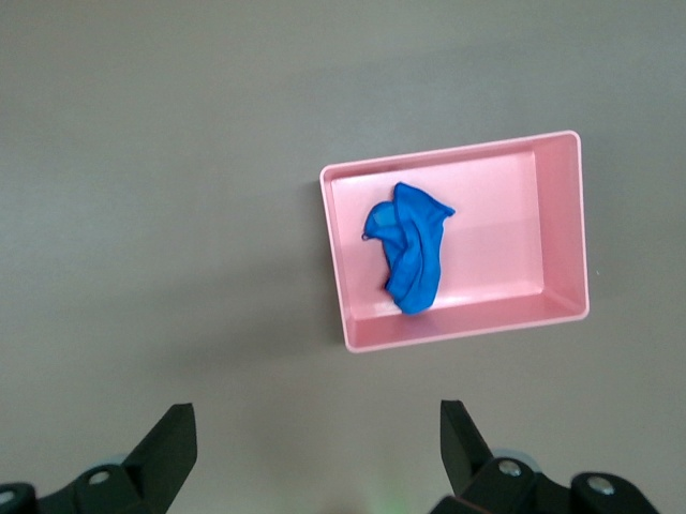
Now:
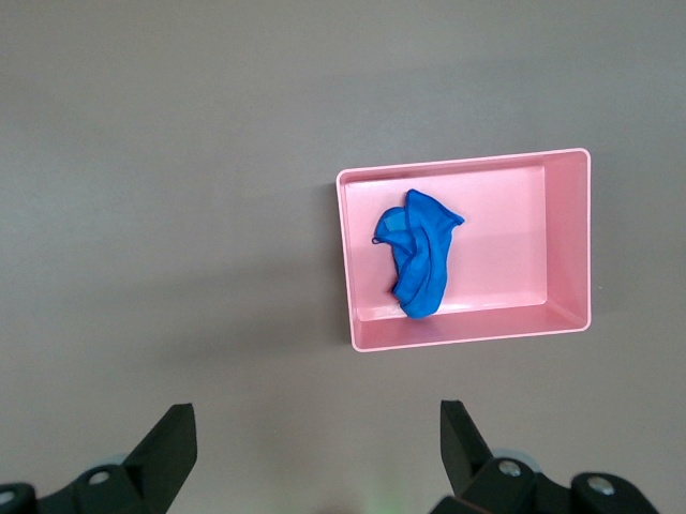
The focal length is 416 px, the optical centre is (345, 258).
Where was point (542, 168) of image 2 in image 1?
[532, 154]
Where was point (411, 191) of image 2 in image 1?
[398, 184]
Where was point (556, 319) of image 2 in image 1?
[555, 308]
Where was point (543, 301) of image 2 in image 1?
[541, 290]
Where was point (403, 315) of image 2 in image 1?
[397, 311]
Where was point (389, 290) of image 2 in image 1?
[382, 287]
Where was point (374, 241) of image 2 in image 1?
[364, 237]
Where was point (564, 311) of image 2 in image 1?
[562, 299]
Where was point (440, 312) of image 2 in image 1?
[435, 306]
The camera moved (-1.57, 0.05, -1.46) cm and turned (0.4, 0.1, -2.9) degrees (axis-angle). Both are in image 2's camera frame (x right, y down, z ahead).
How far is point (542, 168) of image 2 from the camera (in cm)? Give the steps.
Same point in image 1: (532, 154)
Lens distortion: small
Without the rotation = (532, 154) rotated by (-0.4, -0.1, 2.9) degrees = (536, 167)
Parallax in x = 536 - 542 = -6 px, too small to triangulate
Estimated depth ≈ 60.8 cm
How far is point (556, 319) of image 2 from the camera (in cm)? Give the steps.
Same point in image 1: (555, 308)
Lens distortion: small
Without the rotation = (555, 308) rotated by (-0.4, -0.1, 2.9) degrees = (551, 321)
Parallax in x = 551 - 556 = -5 px, too small to triangulate
Estimated depth ≈ 59.3 cm
